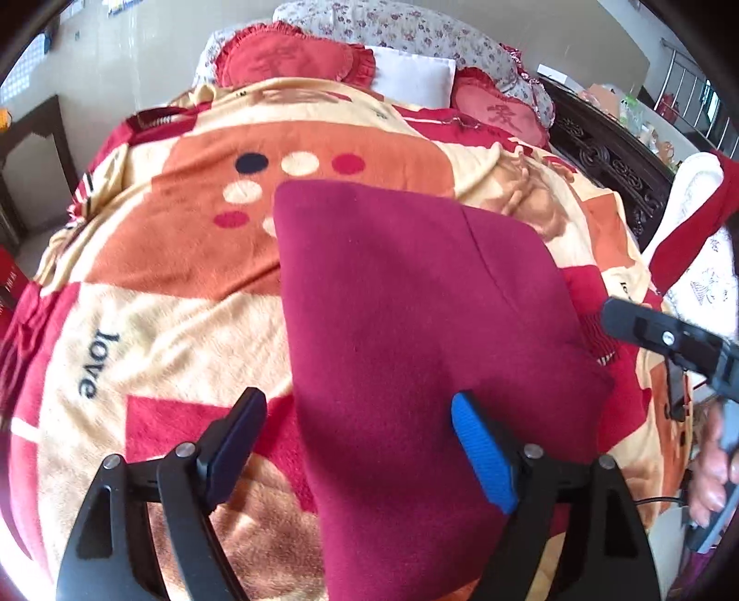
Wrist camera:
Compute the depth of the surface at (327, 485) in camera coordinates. 10.2 cm.
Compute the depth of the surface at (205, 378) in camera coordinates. 15.6 cm.
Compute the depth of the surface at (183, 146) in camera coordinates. 24.4 cm.
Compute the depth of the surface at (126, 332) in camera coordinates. 15.2 cm.
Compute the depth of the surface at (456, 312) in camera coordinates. 14.6 cm.
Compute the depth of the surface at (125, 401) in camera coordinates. 13.2 cm.
